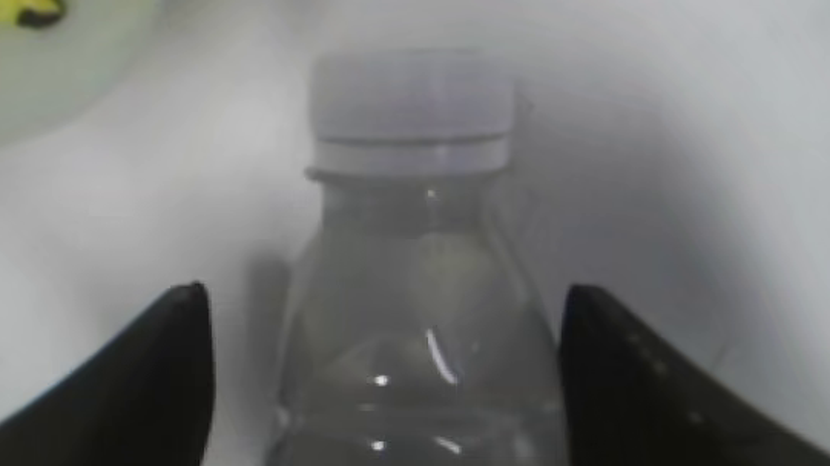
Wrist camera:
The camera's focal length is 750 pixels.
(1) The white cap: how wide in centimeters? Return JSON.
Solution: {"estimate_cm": 2.4}
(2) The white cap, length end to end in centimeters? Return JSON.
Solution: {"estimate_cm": 3.8}
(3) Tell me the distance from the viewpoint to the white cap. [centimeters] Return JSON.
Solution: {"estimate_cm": 13.9}
